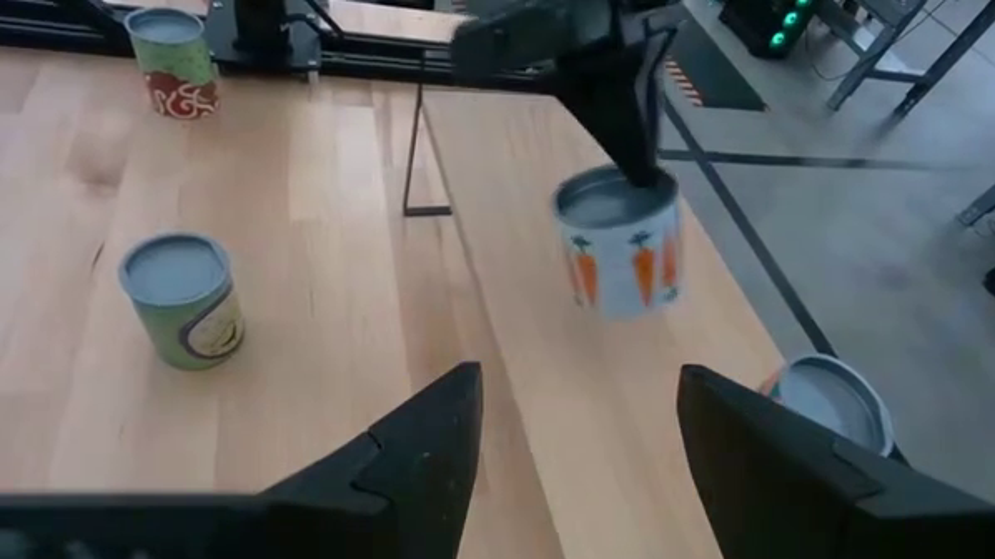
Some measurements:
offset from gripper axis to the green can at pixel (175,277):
Left 25.1 centimeters, down 5.9 centimeters
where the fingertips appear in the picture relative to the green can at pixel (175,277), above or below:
Below
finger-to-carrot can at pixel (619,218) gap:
18.2 centimeters
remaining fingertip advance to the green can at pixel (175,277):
24.6 centimeters
